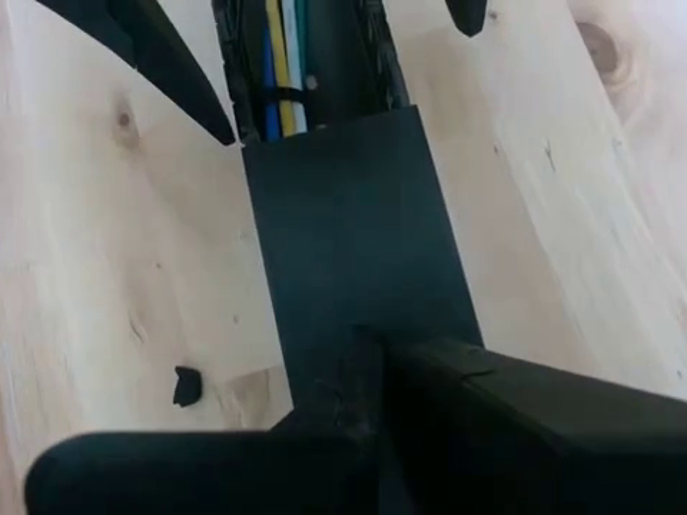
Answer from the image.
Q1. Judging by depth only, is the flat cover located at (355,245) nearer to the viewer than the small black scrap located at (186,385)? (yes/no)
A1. yes

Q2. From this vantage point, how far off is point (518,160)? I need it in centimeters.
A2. 17.4 cm

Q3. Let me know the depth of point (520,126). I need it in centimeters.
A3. 17.6 cm

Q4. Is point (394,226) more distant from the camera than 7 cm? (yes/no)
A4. yes

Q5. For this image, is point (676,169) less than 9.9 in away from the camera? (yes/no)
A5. yes

